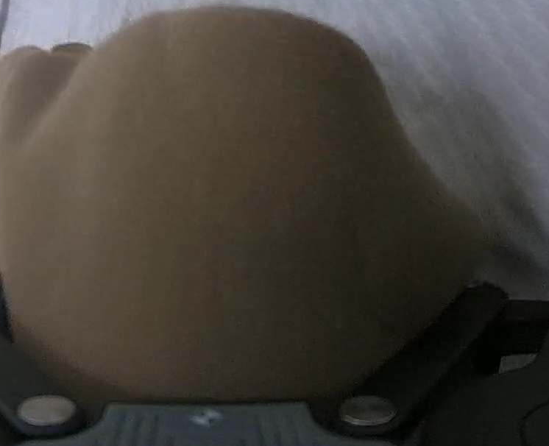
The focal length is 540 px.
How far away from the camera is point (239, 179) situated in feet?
0.244

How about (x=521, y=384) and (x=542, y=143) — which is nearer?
(x=521, y=384)

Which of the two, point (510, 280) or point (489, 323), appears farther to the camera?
point (510, 280)

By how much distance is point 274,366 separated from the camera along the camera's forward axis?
0.240 ft

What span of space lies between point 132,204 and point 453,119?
8.8 cm

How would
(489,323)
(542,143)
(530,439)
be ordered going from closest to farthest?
(530,439) → (489,323) → (542,143)

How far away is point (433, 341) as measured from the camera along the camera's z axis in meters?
0.081

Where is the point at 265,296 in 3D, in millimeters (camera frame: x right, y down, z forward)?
(-1, 10, 75)

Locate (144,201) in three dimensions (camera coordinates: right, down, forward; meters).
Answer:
(-0.018, -0.003, 0.075)

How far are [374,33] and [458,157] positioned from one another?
0.045 metres

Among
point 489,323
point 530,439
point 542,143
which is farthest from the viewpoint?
point 542,143

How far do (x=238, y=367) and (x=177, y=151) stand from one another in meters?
0.031

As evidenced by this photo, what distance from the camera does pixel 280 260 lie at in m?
0.075

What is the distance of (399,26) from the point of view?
141 mm

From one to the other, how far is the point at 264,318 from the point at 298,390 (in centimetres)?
1.1

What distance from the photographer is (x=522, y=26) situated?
0.111 meters

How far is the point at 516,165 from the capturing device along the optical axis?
4.57 inches

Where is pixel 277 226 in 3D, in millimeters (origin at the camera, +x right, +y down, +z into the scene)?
(0, 0, 75)

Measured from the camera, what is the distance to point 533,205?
0.371 ft

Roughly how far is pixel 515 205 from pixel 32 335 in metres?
0.102

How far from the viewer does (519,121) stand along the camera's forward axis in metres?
0.114

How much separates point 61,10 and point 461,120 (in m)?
0.436

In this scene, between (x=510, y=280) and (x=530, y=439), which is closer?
(x=530, y=439)
